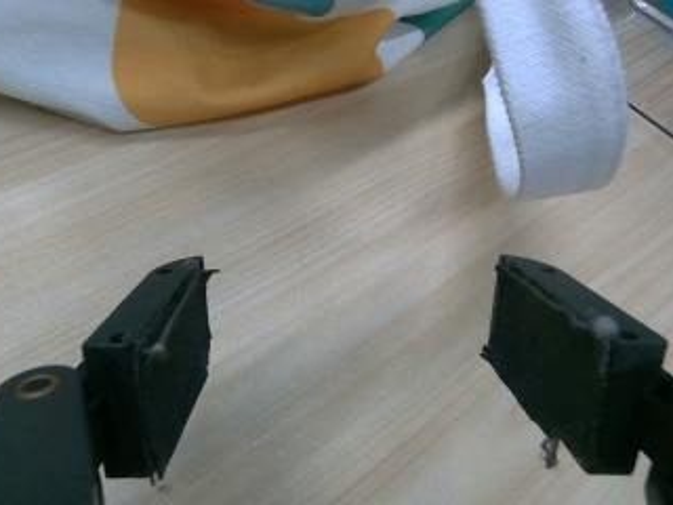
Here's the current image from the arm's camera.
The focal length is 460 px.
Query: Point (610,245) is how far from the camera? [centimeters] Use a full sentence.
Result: The distance between the lens and point (610,245) is 17.4 centimeters.
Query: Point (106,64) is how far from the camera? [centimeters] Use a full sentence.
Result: The distance between the lens and point (106,64) is 14.7 centimeters.
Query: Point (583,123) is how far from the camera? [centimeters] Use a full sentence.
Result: The distance between the lens and point (583,123) is 10.0 centimeters.
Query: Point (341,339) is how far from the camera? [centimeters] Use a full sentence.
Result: The distance between the lens and point (341,339) is 13.4 centimeters.
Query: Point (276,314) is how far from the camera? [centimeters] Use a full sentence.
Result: The distance between the lens and point (276,314) is 13.4 centimeters.
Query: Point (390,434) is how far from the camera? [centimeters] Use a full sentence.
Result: The distance between the lens and point (390,434) is 12.3 centimeters.
